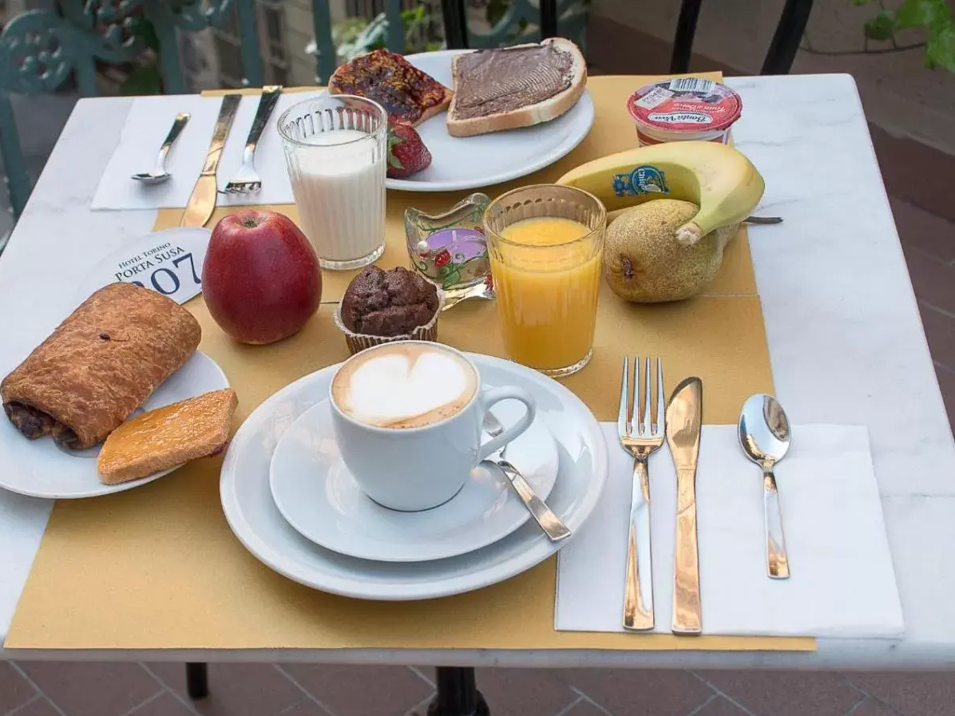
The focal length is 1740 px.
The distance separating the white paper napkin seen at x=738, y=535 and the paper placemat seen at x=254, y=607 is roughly 25.5cm.
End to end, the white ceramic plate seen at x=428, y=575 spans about 20.1cm.
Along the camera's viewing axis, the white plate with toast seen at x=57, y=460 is 98.3cm out.
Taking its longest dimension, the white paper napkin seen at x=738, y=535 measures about 16.7cm.
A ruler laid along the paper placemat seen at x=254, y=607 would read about 43.8cm.
